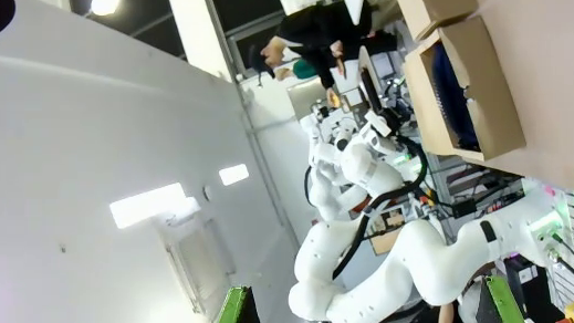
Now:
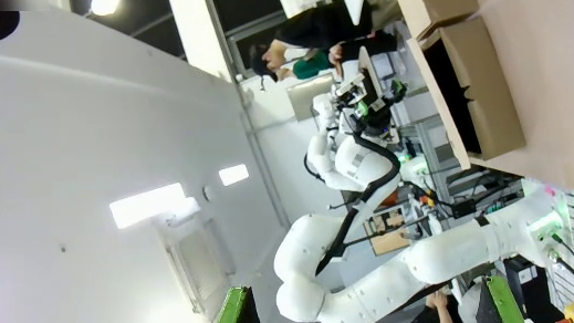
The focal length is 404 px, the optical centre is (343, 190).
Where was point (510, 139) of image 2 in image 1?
[510, 139]
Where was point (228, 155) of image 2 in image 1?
[228, 155]
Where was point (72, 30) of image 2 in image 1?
[71, 29]
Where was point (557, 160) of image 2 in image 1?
[557, 160]
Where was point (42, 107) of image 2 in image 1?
[42, 108]
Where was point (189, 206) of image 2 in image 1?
[189, 206]
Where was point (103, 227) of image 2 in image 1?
[103, 227]
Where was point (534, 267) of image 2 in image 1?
[535, 266]
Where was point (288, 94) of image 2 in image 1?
[288, 94]
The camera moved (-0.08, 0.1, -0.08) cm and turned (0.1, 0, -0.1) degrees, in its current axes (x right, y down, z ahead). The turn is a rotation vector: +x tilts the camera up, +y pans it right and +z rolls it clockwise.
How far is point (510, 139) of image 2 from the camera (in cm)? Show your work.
Match in image 1: (510, 139)
Lens distortion: too large to triangulate
Depth ≈ 65.7 cm
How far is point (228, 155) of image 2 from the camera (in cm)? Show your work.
Match in image 1: (228, 155)
Lens distortion: small
With the camera's turn undone = (228, 155) rotated by (-0.1, 0, 0.1) degrees = (228, 156)
Shift in y = 156 − 155 = 1 px, too small to triangulate
Depth ≈ 475.5 cm
